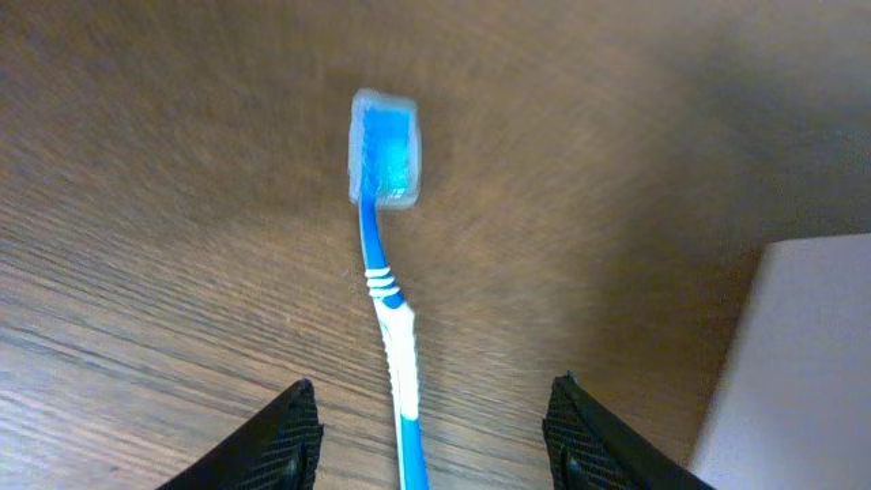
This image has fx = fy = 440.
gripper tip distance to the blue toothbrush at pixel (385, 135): 4 inches.
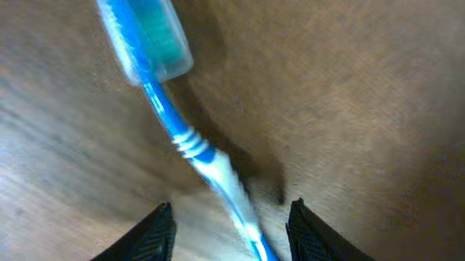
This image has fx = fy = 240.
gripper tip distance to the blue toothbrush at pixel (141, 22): 3 inches.
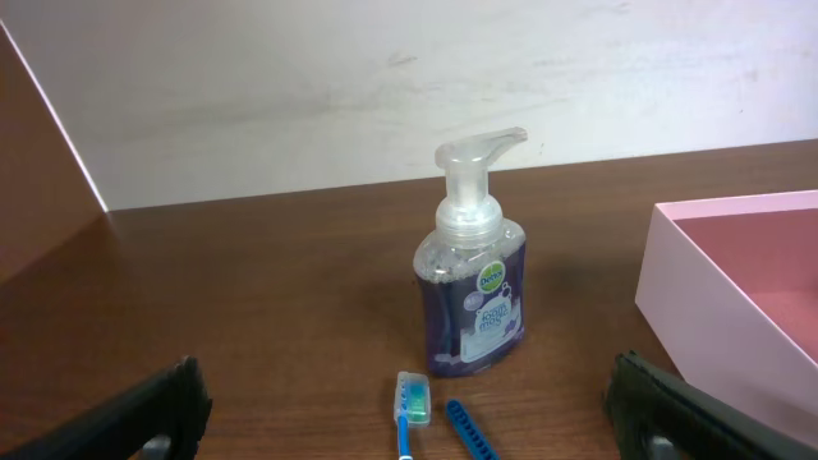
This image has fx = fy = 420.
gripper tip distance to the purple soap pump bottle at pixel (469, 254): 6 inches.
